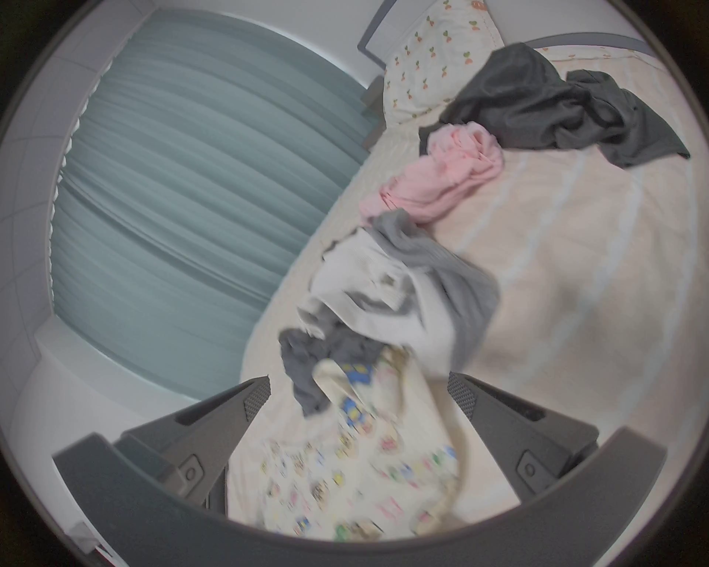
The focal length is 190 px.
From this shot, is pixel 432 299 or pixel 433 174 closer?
pixel 432 299

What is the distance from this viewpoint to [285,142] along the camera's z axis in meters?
0.981

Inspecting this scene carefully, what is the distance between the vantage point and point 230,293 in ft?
4.136

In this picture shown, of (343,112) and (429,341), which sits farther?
(343,112)

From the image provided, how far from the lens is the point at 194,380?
1.486 m

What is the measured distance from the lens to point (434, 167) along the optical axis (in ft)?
0.711

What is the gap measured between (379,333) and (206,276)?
1.442m

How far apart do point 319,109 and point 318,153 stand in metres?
0.343

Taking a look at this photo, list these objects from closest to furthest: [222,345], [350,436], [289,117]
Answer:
[350,436], [289,117], [222,345]

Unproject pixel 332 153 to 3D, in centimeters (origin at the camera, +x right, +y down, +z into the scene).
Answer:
(-14.1, -84.3, 109.3)

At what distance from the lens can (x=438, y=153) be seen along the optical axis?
22.6cm

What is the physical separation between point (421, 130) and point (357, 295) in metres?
0.398

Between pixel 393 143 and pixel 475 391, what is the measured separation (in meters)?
0.828

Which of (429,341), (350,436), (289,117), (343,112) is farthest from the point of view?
(343,112)

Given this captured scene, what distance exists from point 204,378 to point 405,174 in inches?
91.67

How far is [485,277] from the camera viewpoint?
143mm

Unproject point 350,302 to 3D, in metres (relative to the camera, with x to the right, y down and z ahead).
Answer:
(-0.004, 0.024, 0.233)

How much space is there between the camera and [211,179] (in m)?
0.925

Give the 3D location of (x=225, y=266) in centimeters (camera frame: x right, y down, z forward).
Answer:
(-89.7, -11.9, 117.5)

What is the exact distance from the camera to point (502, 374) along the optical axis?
4.85 inches

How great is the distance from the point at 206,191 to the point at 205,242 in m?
0.335

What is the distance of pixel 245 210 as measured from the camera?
1.079 m

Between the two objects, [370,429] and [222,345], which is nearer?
[370,429]
